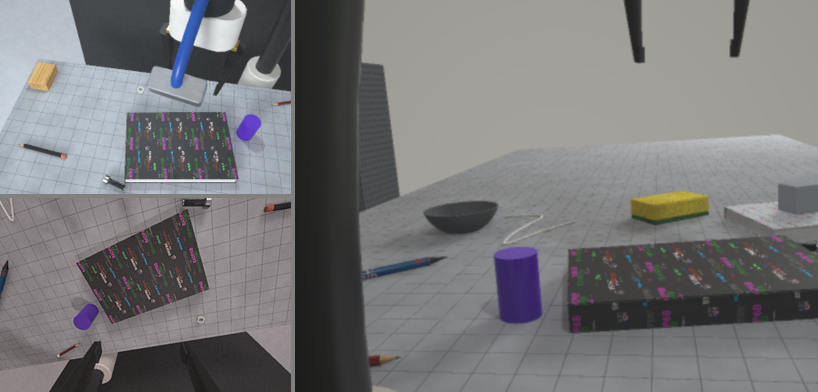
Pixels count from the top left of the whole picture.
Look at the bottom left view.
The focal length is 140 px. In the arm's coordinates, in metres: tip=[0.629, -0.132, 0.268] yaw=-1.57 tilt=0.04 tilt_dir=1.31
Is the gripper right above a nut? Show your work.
Nut: at (200, 320)
Spot straight below the gripper: (144, 285)
Gap right in the picture ≈ 0.141 m
Gap up in the picture ≈ -0.096 m
Picture right, in the arm's axes = (cos(yaw), sin(yaw)) = (cos(-1.57), sin(-1.57)) = (0.001, -1.000)
Picture up, in the arm's axes = (-sin(yaw), cos(yaw)) = (1.000, 0.001)
Move = gap right × picture right + gap up × picture up = 0.141 × (0.001, -1.000) + (-0.096) × (1.000, 0.001) = (-0.096, -0.141) m
New position = tip + move = (0.629, -0.132) + (-0.096, -0.141) = (0.533, -0.273) m
Distance to move = √((-0.096)² + (-0.141)²) = 0.171 m
Lined up (within 0.02 m)? 0.171 ≥ 0.02, so no
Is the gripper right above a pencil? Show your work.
Pencil: at (67, 350)
Spot straight below the gripper: (144, 285)
Gap right in the picture ≈ -0.221 m
Gap up in the picture ≈ -0.210 m
Picture right, in the arm's axes = (cos(yaw), sin(yaw)) = (cos(-1.57), sin(-1.57)) = (0.001, -1.000)
Picture up, in the arm's axes = (-sin(yaw), cos(yaw)) = (1.000, 0.001)
Move = gap right × picture right + gap up × picture up = -0.221 × (0.001, -1.000) + (-0.210) × (1.000, 0.001) = (-0.210, 0.221) m
New position = tip + move = (0.629, -0.132) + (-0.210, 0.221) = (0.419, 0.089) m
Distance to move = √((-0.210)² + 0.221²) = 0.305 m
Lined up (within 0.02 m)? 0.305 ≥ 0.02, so no
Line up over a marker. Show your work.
Marker: at (1, 284)
Spot straight below the gripper: (144, 285)
Gap right in the picture ≈ -0.347 m
Gap up in the picture ≈ -0.012 m
Picture right, in the arm's axes = (cos(yaw), sin(yaw)) = (cos(-1.57), sin(-1.57)) = (0.001, -1.000)
Picture up, in the arm's axes = (-sin(yaw), cos(yaw)) = (1.000, 0.001)
Move = gap right × picture right + gap up × picture up = -0.347 × (0.001, -1.000) + (-0.012) × (1.000, 0.001) = (-0.012, 0.347) m
New position = tip + move = (0.629, -0.132) + (-0.012, 0.347) = (0.617, 0.215) m
Distance to move = √((-0.012)² + 0.347²) = 0.347 m
Lined up already (within 0.02 m)? 0.347 ≥ 0.02, so no
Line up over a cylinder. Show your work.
Cylinder: at (86, 316)
Spot straight below the gripper: (144, 285)
Gap right in the picture ≈ -0.125 m
Gap up in the picture ≈ -0.064 m
Picture right, in the arm's axes = (cos(yaw), sin(yaw)) = (cos(-1.57), sin(-1.57)) = (0.001, -1.000)
Picture up, in the arm's axes = (-sin(yaw), cos(yaw)) = (1.000, 0.001)
Move = gap right × picture right + gap up × picture up = -0.125 × (0.001, -1.000) + (-0.064) × (1.000, 0.001) = (-0.064, 0.125) m
New position = tip + move = (0.629, -0.132) + (-0.064, 0.125) = (0.565, -0.007) m
Distance to move = √((-0.064)² + 0.125²) = 0.140 m
Lined up already (within 0.02 m)? 0.140 ≥ 0.02, so no
